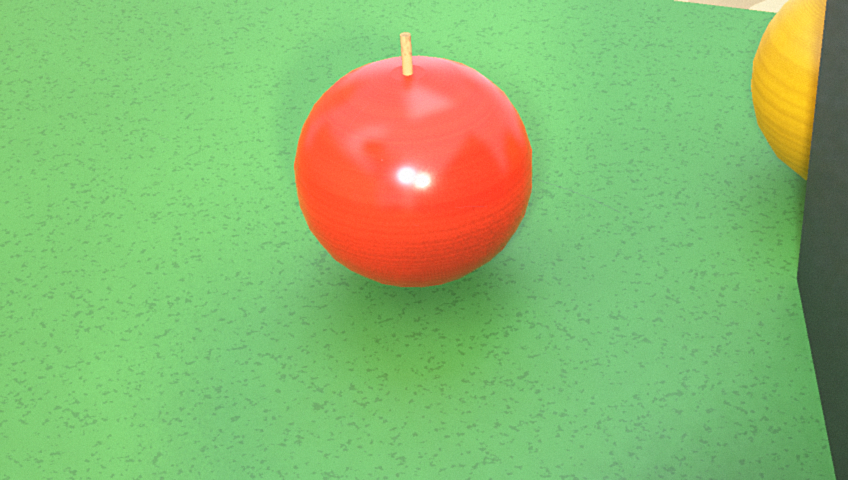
Tell me if the spot at (34, 317) is farther away than the spot at (525, 89).
a: No
b: Yes
=> a
please estimate depth for the spot at (812, 330)
a: 35 centimetres
b: 151 centimetres
c: 73 centimetres
=> a
From this vantage point, how far off is the spot at (755, 75)?
a: 20 centimetres
b: 28 centimetres
c: 40 centimetres
=> c
